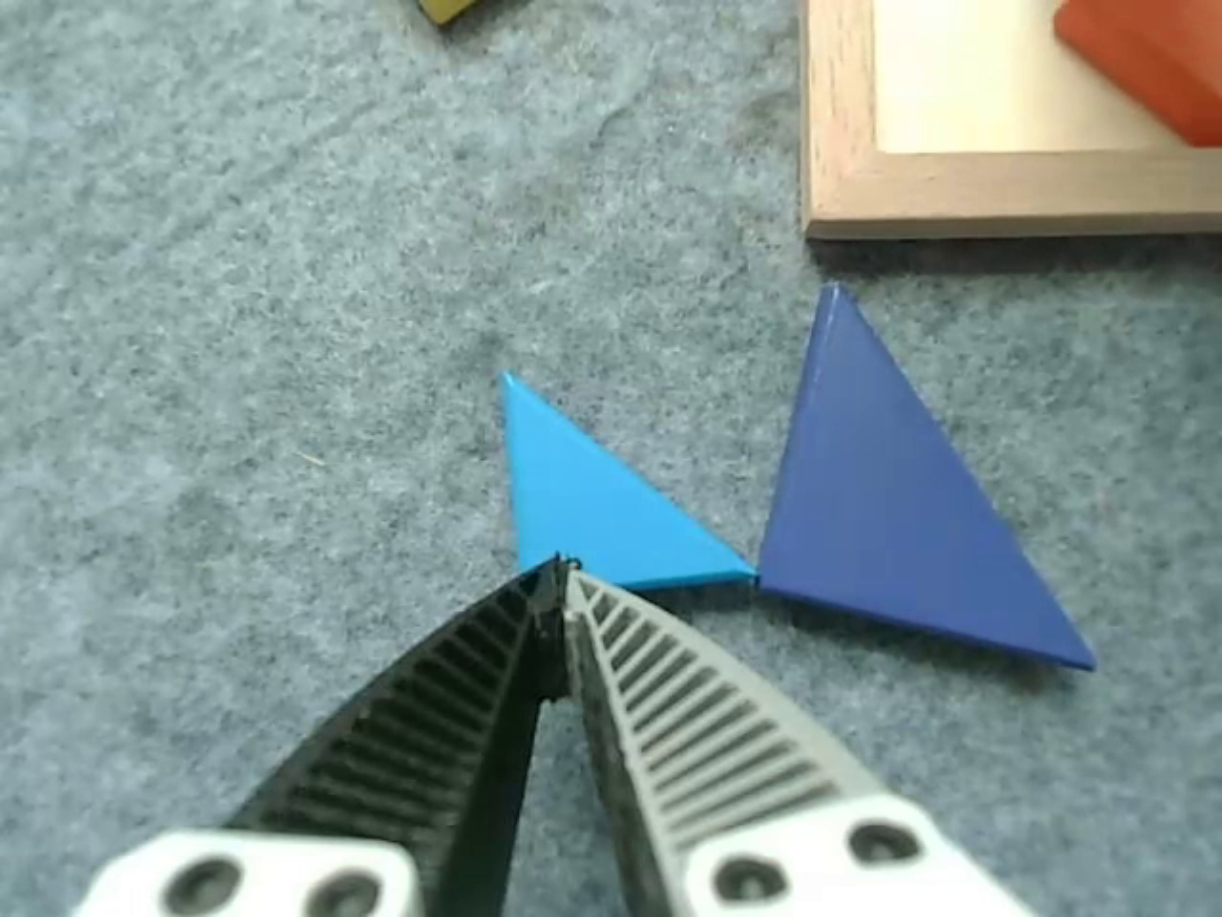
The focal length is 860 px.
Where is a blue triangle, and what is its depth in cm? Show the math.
Position in the image: (884, 530)
Endpoints: (789, 593), (969, 470)
Size in pixels = sqrt((969 - 789)**2 + (593 - 470)**2) = 218 px
Physical size ~ 3.1 cm
Depth = focal length * physical size / size in pixels = 860 * 3.1 / 218 = 12.2 cm
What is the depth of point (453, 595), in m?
0.136
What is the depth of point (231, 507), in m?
0.139
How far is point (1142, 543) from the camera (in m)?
0.128
